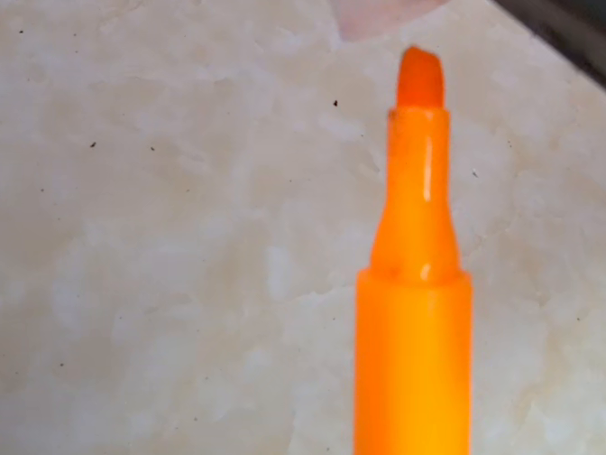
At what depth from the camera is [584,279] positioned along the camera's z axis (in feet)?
1.058

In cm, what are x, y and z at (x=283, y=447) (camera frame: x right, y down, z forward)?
(-0.5, 8.0, 25.0)

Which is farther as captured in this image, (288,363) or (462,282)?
(288,363)

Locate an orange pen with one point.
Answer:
(412,376)

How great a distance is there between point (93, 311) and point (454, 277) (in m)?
0.212

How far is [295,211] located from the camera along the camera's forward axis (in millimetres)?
297

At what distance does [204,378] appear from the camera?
10.01 inches

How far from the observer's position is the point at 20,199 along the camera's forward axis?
0.883 ft

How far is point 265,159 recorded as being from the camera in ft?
1.005

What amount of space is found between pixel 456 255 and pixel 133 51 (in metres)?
0.277

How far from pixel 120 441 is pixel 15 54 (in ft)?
0.557

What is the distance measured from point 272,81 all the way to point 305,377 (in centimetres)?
14.8

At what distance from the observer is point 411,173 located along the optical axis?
7.0 centimetres

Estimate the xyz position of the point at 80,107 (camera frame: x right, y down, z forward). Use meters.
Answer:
(-0.097, -0.052, 0.294)

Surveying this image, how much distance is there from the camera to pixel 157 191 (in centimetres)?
28.5

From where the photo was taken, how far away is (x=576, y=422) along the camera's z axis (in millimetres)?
284
